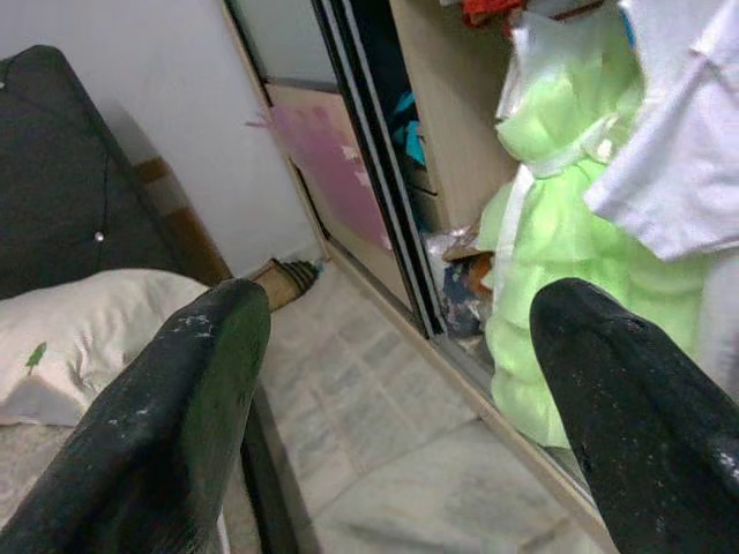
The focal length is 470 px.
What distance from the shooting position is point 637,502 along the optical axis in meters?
0.067

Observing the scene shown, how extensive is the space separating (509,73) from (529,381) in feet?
1.499

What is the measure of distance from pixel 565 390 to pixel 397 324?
50.98 inches

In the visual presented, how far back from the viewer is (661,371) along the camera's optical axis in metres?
0.064

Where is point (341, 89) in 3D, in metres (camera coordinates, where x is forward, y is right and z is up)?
(0.895, -0.059, 0.355)

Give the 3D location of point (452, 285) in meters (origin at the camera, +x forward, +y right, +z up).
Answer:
(1.029, 0.173, -0.020)

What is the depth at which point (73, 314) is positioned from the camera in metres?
0.861

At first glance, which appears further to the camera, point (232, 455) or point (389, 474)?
point (389, 474)

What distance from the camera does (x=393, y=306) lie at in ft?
4.401

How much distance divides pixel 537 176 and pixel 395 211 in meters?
0.381

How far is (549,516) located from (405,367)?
1.666 ft

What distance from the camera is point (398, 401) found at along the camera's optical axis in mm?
1168

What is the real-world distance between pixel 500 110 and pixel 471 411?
0.688 metres

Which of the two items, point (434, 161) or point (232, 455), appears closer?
point (232, 455)

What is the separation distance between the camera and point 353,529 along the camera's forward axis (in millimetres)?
925

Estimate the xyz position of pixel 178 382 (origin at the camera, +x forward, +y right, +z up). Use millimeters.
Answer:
(63, -26, -14)

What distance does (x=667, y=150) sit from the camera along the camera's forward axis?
0.435 meters

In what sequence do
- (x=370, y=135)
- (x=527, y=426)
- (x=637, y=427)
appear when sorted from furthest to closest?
1. (x=370, y=135)
2. (x=527, y=426)
3. (x=637, y=427)

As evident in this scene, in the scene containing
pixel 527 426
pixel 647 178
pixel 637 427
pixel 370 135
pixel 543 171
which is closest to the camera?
pixel 637 427

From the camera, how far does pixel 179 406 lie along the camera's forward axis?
2.39 inches

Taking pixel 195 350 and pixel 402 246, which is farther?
pixel 402 246

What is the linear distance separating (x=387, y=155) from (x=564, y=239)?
16.68 inches

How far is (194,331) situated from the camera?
0.071m
